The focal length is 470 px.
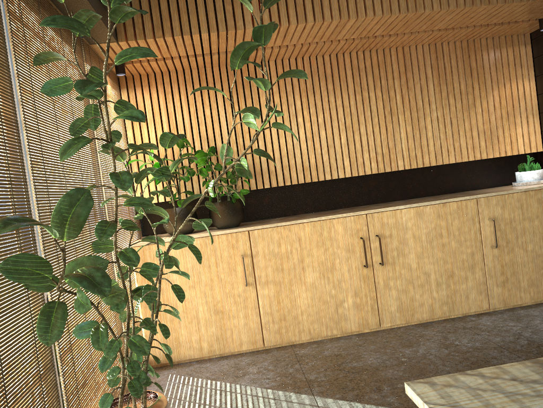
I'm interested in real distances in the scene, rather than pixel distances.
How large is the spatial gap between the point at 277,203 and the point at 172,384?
2.33m

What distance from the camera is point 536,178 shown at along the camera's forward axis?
5.42 meters

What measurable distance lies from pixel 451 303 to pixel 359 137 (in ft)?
6.86

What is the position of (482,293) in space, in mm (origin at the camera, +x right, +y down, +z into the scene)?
(2259, 958, 5040)

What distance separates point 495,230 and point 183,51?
12.1 ft

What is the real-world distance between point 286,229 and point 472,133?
104 inches

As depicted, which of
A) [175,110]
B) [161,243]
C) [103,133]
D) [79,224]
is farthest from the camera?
[175,110]

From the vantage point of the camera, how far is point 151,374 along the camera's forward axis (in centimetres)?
293

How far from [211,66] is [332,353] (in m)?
3.43

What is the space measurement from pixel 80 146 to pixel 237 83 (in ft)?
11.0

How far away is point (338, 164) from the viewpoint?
17.9ft

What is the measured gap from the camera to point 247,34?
434cm

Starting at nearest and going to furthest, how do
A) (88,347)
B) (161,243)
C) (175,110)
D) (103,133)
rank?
1. (88,347)
2. (161,243)
3. (103,133)
4. (175,110)

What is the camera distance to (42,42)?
2904mm

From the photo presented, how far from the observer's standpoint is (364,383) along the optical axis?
374cm

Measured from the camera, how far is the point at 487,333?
14.6 feet

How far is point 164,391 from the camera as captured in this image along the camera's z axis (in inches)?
161

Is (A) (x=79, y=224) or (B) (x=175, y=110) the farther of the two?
(B) (x=175, y=110)

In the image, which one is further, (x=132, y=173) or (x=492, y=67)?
(x=492, y=67)

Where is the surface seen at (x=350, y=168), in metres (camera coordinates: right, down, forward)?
(0.93, -0.42, 5.54)

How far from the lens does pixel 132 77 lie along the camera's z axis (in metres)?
5.21

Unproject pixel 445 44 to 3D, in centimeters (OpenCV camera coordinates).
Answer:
(205, -188, 556)

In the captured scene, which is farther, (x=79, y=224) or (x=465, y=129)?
(x=465, y=129)
